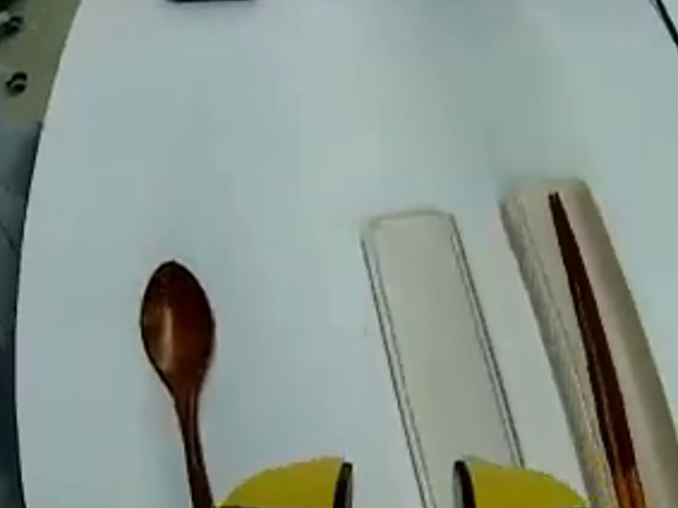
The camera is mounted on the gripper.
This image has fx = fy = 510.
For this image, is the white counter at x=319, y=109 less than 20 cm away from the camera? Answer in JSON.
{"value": false}

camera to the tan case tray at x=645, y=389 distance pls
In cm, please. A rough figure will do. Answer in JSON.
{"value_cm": 24}

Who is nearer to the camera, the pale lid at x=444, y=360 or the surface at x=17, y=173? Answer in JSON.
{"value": "pale lid at x=444, y=360"}

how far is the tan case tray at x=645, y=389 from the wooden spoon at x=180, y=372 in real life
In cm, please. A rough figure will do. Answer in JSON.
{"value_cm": 25}

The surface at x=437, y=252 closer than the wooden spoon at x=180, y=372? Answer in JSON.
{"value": false}

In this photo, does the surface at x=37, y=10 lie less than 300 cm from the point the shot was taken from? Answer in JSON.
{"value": true}

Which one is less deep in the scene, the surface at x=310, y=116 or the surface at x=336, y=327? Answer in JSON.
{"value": "surface at x=336, y=327"}

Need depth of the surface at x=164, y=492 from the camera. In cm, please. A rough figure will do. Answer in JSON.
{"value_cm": 23}

